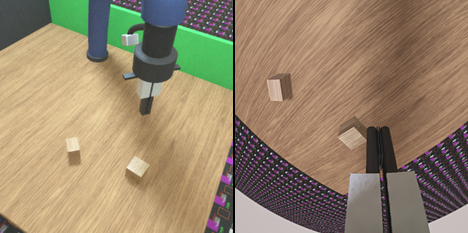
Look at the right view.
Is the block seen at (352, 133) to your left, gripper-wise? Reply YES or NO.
YES
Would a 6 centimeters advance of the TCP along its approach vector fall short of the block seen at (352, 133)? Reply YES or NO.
YES
